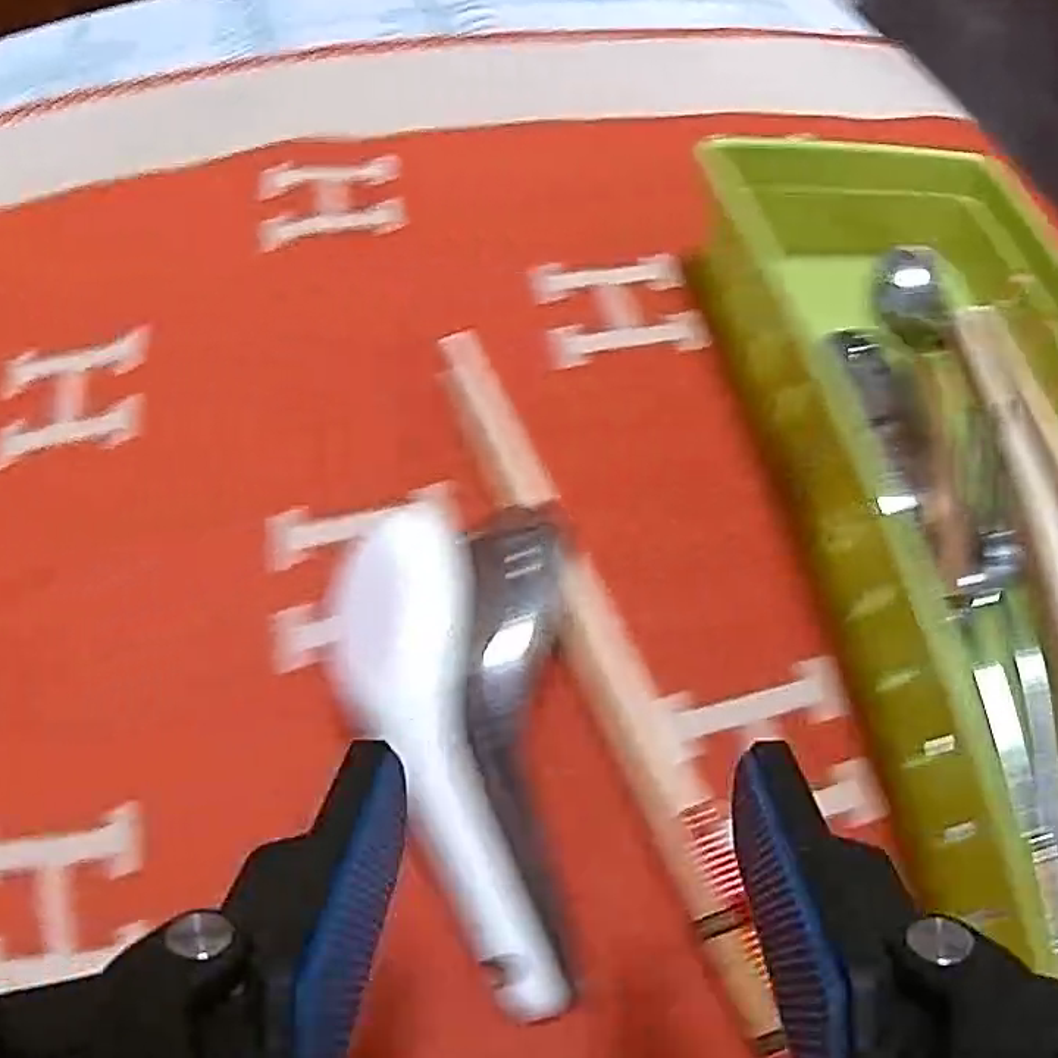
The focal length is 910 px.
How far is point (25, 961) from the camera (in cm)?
16.8
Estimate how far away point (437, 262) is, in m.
0.287
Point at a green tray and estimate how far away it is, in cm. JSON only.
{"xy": [801, 231], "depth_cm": 29.6}
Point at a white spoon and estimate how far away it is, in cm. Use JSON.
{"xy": [401, 588], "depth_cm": 20.0}
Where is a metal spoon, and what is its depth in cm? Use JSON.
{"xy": [516, 556], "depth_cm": 20.8}
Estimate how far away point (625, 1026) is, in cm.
17.8
